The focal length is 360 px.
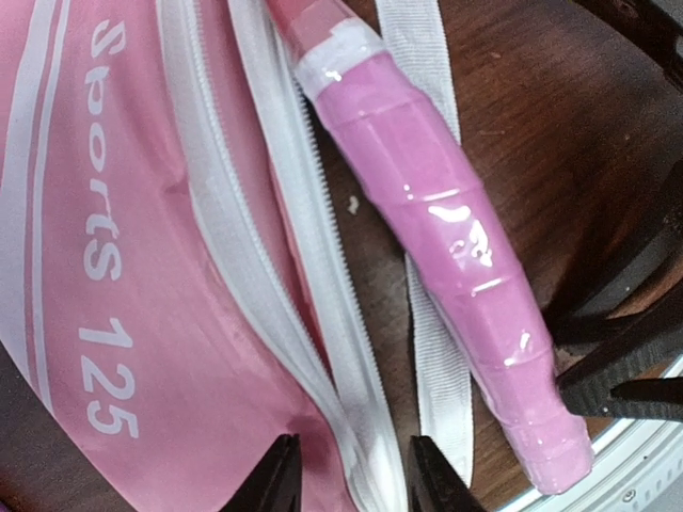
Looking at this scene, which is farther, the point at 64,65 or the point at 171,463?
the point at 171,463

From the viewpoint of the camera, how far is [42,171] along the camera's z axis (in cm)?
8.4

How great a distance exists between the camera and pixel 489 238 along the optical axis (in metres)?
0.085

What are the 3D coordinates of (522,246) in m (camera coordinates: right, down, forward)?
(0.056, -0.007, 0.108)

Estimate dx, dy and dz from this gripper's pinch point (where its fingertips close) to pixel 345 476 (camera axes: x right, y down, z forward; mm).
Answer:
(-3, 18, 14)

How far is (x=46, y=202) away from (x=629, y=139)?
207 mm

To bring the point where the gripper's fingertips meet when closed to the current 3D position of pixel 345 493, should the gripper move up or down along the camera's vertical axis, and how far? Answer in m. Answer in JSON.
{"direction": "down", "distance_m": 0.027}

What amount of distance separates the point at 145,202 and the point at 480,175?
0.099m

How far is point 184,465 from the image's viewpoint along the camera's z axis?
0.371 feet

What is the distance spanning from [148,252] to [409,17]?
0.104 m

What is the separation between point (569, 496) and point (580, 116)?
0.185 m

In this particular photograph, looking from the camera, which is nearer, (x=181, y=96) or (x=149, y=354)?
(x=181, y=96)

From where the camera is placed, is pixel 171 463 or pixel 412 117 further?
pixel 171 463

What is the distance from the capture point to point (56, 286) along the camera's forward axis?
9.4cm

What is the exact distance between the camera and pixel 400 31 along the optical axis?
9.0cm

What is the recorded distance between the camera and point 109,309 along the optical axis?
9.8 centimetres

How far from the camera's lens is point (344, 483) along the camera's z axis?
0.108 meters

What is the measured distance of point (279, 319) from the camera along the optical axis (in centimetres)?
9.6

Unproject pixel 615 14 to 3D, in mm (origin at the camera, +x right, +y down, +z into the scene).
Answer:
(103, -99, 90)

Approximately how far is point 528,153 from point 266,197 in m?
0.081

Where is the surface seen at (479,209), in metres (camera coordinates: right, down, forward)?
(0.032, -0.014, 0.084)

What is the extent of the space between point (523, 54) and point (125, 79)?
123 mm

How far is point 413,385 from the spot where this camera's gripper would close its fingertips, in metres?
0.033

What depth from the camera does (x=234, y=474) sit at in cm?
11.3

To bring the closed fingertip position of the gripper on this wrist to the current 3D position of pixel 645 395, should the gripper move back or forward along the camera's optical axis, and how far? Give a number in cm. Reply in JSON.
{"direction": "back", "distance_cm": 1.8}
